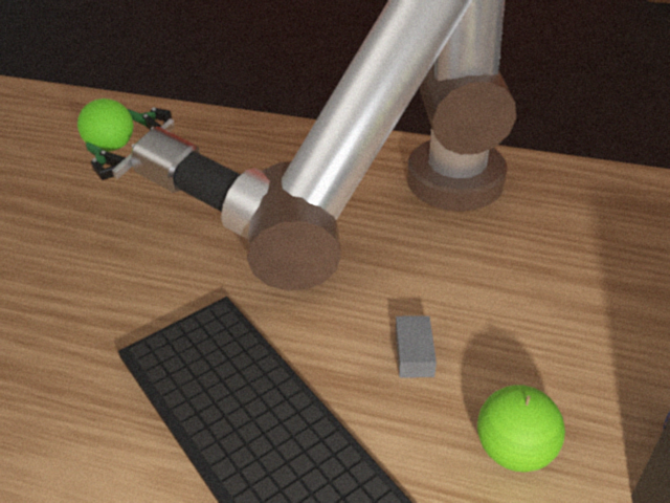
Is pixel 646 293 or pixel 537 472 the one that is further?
pixel 646 293

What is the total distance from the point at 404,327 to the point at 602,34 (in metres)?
2.294

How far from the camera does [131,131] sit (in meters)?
0.868

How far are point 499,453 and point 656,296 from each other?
0.315 metres

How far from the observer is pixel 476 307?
2.594 feet

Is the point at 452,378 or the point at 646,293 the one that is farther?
the point at 646,293

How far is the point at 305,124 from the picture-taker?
108.2 centimetres

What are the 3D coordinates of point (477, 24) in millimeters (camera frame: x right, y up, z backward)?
(155, 246, -776)

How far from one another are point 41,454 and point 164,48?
2199 millimetres

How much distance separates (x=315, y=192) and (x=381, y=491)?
30.8 centimetres

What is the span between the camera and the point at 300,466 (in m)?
0.628

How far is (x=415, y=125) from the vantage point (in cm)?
220.0

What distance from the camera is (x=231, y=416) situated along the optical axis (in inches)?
26.32

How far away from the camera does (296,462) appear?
63.1cm

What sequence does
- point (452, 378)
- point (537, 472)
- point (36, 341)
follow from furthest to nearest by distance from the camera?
point (36, 341) > point (452, 378) > point (537, 472)

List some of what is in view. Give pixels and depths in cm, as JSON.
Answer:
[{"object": "block", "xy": [415, 347], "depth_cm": 71.9}]

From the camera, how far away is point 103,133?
0.841 m

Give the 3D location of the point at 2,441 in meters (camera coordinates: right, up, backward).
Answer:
(-0.313, -0.179, -0.672)
